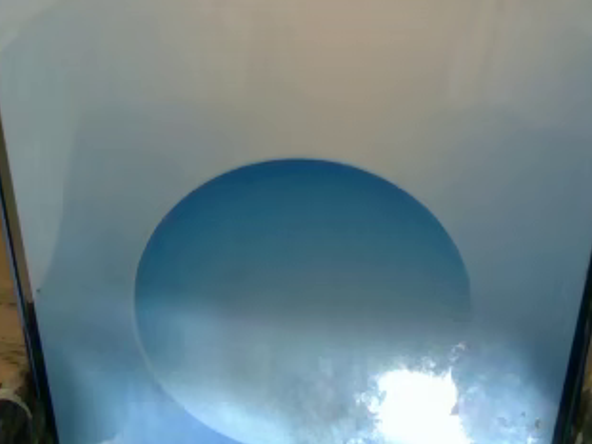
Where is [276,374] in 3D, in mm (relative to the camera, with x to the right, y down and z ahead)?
(-3, 21, 87)

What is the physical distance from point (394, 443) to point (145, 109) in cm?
5.9

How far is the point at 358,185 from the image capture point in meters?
0.075

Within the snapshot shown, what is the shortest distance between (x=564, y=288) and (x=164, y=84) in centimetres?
5.6

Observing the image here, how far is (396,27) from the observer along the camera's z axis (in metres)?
0.067

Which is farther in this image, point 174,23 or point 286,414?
point 286,414

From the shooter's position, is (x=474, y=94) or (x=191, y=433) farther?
(x=191, y=433)

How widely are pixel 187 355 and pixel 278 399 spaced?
0.047 feet

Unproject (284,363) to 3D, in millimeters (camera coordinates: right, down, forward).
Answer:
(-2, 19, 86)

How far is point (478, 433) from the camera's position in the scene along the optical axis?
0.090 meters

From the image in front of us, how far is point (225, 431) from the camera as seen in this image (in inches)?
3.62

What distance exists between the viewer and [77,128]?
7.3 centimetres

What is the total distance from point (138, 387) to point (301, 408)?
23mm

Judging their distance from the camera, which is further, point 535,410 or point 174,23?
point 535,410

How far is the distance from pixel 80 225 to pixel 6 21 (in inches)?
1.00

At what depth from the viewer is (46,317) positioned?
3.35 inches

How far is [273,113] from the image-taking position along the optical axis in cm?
7.1

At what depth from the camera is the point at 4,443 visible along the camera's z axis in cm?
8.7

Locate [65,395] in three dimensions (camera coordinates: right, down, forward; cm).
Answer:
(-3.3, 2.5, 9.1)

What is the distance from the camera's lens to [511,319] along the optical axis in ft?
0.269
